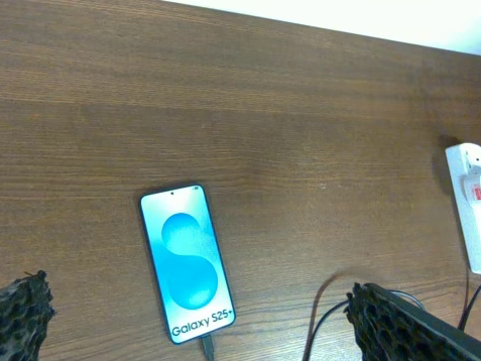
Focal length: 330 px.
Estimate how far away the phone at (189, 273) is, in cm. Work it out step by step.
Real size ≈ 15.6 cm
Opposite edges: (170, 190), (204, 334)
Size in pixels = √((204 − 170)² + (334 − 190)²) = 148 px
Distance = focal length × real size ÷ size in pixels = 330 × 15.6 ÷ 148 = 34.8 cm
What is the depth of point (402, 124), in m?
0.524
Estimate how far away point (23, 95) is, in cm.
33.8
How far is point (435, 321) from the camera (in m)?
0.068
